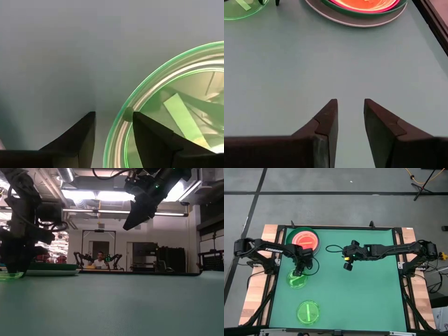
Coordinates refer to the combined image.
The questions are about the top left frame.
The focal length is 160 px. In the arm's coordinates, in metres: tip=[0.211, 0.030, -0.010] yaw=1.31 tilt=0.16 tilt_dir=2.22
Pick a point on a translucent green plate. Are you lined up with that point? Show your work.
Translucent green plate: pixel (186, 108)
Where the gripper would land: (111, 114)
Error right in the picture ≈ 0.059 m
Error up in the picture ≈ 0.001 m
Picture right, in the arm's axes = (cos(yaw), sin(yaw)) = (cos(1.31), sin(1.31)) = (0.258, 0.966)
Picture up, in the arm's axes = (-sin(yaw), cos(yaw)) = (-0.966, 0.258)
Move = error right × picture right + error up × picture up = 0.059 × (0.258, 0.966) + 0.001 × (-0.966, 0.258) = (0.014, 0.057) m
New position = tip + move = (0.211, 0.030) + (0.014, 0.057) = (0.225, 0.087) m
Length of the move = √(0.014² + 0.057²) = 0.059 m
Lined up (within 0.02 m)? 0.059 ≥ 0.02, so no
